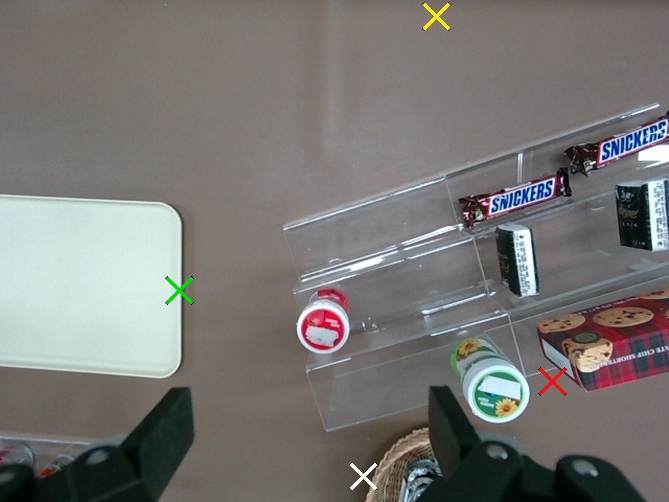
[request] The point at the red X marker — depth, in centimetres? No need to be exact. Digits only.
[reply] 59
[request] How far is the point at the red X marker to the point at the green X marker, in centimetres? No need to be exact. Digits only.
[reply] 55
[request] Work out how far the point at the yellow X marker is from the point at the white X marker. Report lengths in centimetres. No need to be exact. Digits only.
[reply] 66
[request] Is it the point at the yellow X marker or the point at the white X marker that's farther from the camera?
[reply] point at the white X marker
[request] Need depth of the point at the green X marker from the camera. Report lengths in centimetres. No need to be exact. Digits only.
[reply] 61
